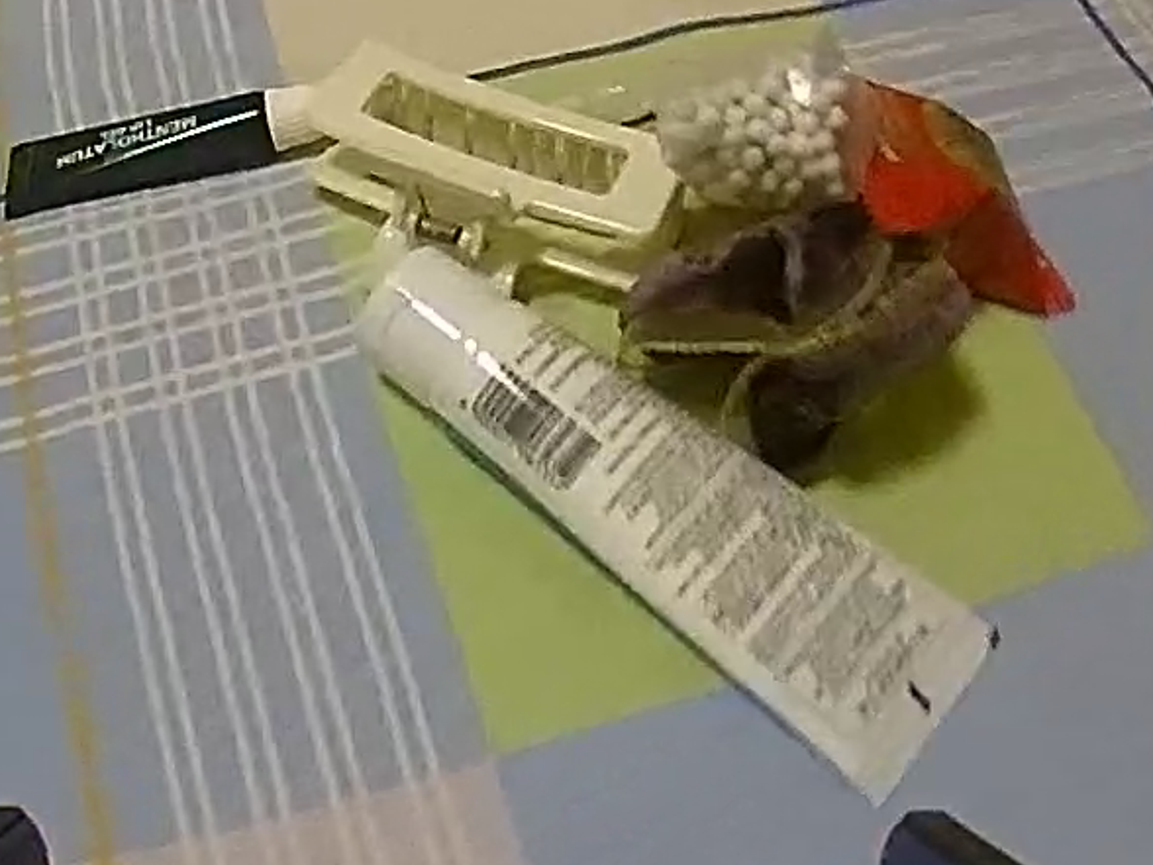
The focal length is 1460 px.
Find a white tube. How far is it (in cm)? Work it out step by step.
Position in the image: (806, 614)
Opposite edges: (401, 258), (938, 719)
Apparent span = √((938 - 401)² + (719 - 258)²) = 708 px
Real span ≈ 14.0 cm
Distance from the camera = focal length · real span / apparent span = 1460 · 14.0 / 708 = 28.9 cm
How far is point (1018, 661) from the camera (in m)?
0.27
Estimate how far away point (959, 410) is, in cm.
30.0
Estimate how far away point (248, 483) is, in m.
0.30
